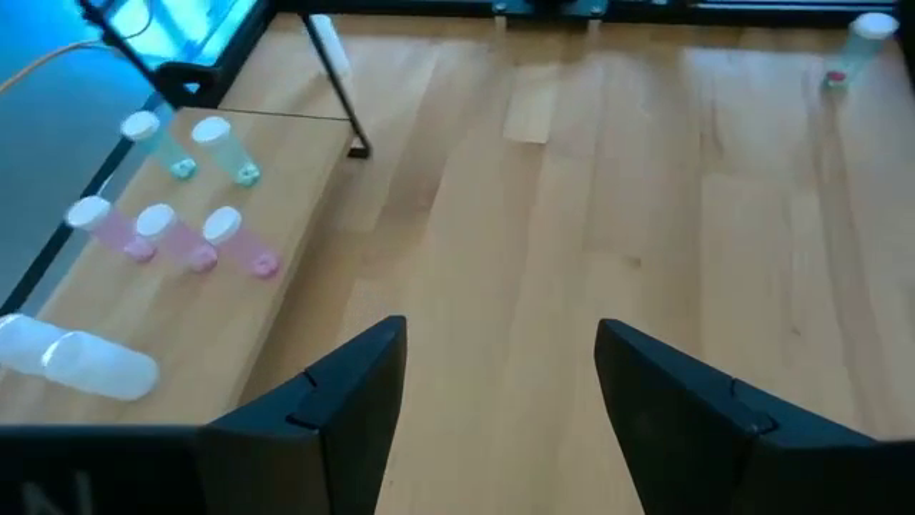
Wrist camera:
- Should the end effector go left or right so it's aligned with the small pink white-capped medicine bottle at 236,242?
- left
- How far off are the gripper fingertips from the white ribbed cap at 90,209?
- roughly 36.8 centimeters
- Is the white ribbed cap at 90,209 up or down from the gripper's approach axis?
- down
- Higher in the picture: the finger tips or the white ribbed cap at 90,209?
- the white ribbed cap at 90,209
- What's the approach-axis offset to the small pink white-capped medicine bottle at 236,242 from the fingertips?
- roughly 20.8 centimeters
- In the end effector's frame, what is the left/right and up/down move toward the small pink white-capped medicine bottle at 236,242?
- left: 16.7 centimeters; down: 4.1 centimeters
